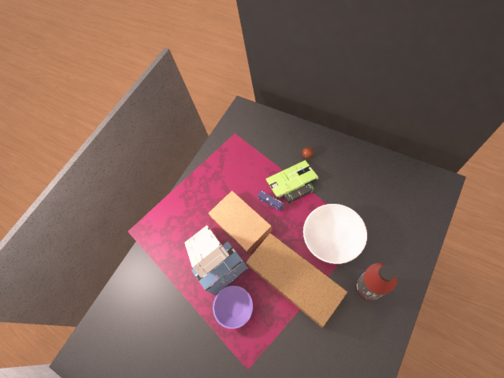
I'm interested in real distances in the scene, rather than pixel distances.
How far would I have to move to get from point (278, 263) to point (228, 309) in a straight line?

18 centimeters

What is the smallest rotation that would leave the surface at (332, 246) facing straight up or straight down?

1 deg

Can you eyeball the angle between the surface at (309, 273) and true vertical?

90 deg

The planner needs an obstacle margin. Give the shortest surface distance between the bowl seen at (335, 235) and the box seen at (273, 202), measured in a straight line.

8 centimeters

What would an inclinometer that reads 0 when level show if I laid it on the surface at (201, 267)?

39 deg

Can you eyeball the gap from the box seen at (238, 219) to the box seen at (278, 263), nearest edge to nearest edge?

2 centimeters

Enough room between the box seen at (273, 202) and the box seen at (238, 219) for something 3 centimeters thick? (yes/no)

Yes

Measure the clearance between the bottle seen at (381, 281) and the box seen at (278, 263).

3 centimeters

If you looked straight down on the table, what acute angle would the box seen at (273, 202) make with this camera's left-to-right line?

34 deg

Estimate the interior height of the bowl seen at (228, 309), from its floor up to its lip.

4 centimeters

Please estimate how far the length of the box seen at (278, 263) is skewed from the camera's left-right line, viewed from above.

40 deg

